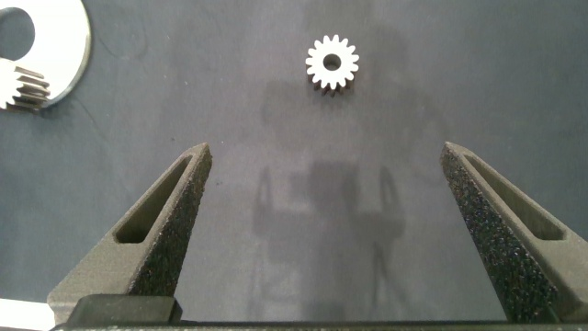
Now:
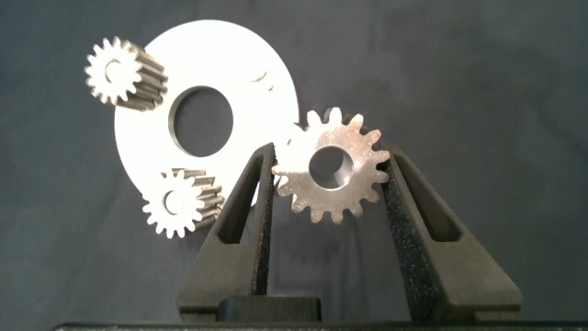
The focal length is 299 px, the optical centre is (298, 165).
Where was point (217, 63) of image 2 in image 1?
out of view
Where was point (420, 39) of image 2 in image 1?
out of view
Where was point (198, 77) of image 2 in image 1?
out of view
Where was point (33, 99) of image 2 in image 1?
out of view
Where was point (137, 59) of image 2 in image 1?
out of view
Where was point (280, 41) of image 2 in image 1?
out of view
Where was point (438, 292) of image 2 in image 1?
on the gripper
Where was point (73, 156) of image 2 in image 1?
out of view
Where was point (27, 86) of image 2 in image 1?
out of view
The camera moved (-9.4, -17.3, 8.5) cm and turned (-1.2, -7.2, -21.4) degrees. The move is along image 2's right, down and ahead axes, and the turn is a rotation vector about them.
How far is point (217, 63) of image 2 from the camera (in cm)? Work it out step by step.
Same point in image 1: out of view, so can't triangulate
Depth by eye ≈ 20.2 cm
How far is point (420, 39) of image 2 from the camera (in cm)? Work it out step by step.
Same point in image 1: out of view, so can't triangulate
Depth by eye ≈ 18.7 cm
